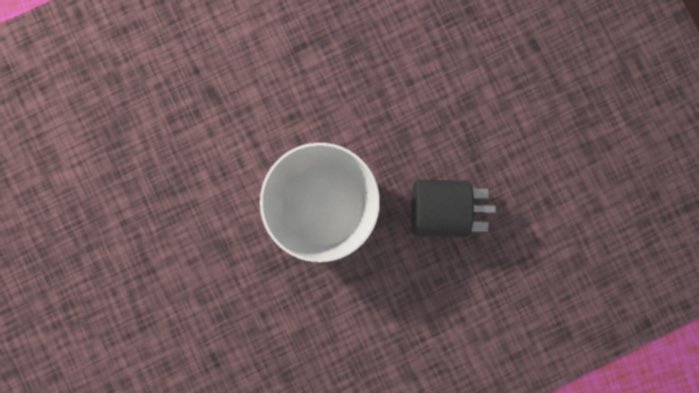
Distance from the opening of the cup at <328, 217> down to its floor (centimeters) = 4.8 centimeters
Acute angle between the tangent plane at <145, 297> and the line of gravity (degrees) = 90°
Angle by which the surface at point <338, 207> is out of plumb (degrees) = 90°
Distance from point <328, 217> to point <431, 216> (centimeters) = 7.2 centimeters
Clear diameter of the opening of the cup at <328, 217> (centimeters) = 6.8 centimeters
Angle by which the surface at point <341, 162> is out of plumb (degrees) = 11°
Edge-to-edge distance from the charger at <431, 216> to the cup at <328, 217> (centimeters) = 2.5 centimeters
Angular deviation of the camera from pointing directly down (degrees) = 3°
